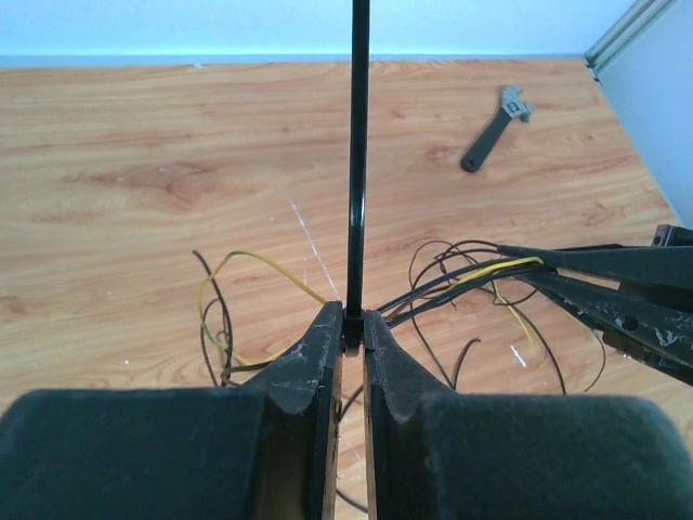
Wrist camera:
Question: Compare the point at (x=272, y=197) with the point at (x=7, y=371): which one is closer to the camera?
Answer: the point at (x=7, y=371)

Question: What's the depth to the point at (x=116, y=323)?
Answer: about 34.9 cm

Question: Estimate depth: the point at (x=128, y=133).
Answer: about 41.4 cm

